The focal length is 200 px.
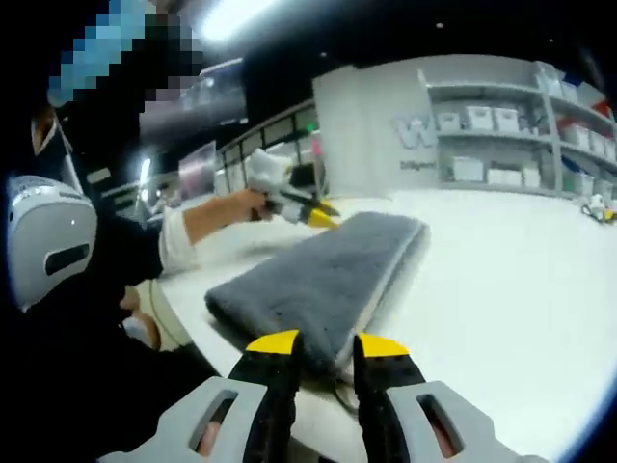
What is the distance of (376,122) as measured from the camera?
252.1 centimetres

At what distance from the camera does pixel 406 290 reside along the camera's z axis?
0.669 feet

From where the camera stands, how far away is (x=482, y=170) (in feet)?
5.462

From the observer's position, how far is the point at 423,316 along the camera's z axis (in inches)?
6.24

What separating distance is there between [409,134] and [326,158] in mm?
1278

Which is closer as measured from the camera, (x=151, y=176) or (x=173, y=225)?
(x=173, y=225)

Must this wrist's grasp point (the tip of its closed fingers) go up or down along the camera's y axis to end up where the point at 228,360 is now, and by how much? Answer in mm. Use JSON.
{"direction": "down", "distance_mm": 46}

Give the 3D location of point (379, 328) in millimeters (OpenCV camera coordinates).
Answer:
(51, 76, 159)

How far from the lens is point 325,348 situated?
0.110 metres

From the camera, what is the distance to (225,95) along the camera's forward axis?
64.6 centimetres

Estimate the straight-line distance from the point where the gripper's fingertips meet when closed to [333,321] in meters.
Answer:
0.005

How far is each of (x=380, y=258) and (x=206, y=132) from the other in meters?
0.885

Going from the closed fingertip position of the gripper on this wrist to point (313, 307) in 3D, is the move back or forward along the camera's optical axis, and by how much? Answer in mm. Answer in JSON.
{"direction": "forward", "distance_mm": 23}

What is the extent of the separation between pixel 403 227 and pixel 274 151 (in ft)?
14.948

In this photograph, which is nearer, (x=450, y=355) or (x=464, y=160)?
(x=450, y=355)

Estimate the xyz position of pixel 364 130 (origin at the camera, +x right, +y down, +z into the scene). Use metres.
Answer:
(0.618, -1.513, 2.489)

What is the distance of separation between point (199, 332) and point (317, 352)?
14.7 cm

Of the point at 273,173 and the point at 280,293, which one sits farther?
the point at 273,173

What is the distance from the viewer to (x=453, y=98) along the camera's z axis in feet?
5.521

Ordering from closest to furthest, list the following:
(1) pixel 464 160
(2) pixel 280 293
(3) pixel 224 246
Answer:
(2) pixel 280 293 < (3) pixel 224 246 < (1) pixel 464 160

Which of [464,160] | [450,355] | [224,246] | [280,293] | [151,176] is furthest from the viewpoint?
[151,176]

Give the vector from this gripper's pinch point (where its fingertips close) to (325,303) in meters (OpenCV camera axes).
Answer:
(-0.007, -0.006, 0.027)

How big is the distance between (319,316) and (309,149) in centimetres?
405.1

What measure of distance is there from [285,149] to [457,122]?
3.405 m

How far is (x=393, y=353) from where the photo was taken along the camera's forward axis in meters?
0.077

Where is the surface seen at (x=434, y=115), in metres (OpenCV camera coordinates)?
(1.266, -1.388, 1.696)

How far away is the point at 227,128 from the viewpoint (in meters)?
0.722
